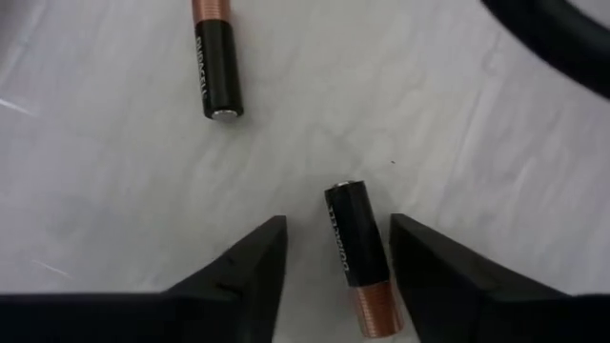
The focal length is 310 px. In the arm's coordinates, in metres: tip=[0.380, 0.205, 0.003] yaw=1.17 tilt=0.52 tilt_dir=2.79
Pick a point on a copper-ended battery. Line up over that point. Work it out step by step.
Copper-ended battery: at (350, 211)
Where the gripper would land: (335, 228)
Offset right in the image ≈ 0.004 m
Offset up in the image ≈ 0.006 m
Image right, in the arm's axes = (cos(yaw), sin(yaw)) = (cos(1.17), sin(1.17)) = (0.390, 0.921)
Image up, in the arm's axes = (-sin(yaw), cos(yaw)) = (-0.921, 0.390)
Move = offset right · image right + offset up · image up = 0.004 · (0.390, 0.921) + 0.006 · (-0.921, 0.390) = (-0.004, 0.006) m
New position = tip + move = (0.380, 0.205) + (-0.004, 0.006) = (0.376, 0.211) m
Distance to move = √((-0.004)² + 0.006²) = 0.007 m
Lined up before the move (within 0.02 m)? 0.007 < 0.02, so yes
